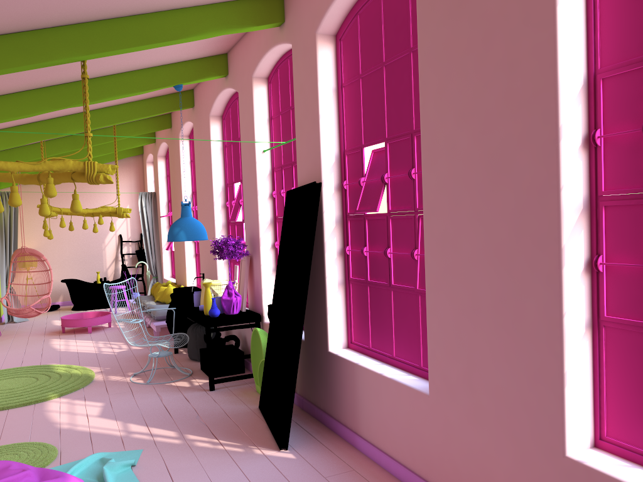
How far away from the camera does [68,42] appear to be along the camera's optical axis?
15.3ft

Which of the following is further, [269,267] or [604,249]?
[269,267]

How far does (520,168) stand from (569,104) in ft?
1.23

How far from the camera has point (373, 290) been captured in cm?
465

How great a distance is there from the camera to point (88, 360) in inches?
317

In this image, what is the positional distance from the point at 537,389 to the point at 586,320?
42 cm

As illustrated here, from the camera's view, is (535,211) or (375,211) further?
(375,211)

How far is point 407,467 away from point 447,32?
2.90m

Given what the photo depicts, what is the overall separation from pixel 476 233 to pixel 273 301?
2890 mm

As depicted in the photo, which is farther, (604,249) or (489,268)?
(489,268)

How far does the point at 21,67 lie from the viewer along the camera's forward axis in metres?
4.54

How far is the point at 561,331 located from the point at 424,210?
1222 millimetres

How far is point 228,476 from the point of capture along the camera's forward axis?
4.16m

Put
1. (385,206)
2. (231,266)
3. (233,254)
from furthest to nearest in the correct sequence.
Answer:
(385,206)
(231,266)
(233,254)

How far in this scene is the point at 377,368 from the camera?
4.35 metres

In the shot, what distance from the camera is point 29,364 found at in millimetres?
7974

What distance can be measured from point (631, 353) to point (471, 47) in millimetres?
1782

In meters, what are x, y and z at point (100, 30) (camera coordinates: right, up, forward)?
(-1.89, 1.86, 4.77)

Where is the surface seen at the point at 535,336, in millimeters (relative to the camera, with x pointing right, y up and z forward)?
(1072, -445, 2791)

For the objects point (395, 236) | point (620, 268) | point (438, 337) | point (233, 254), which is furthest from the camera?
point (233, 254)

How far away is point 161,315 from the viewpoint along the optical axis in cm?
933

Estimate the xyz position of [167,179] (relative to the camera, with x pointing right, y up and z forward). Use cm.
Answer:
(-354, 158, 1285)

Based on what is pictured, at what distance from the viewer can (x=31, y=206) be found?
13.7 m
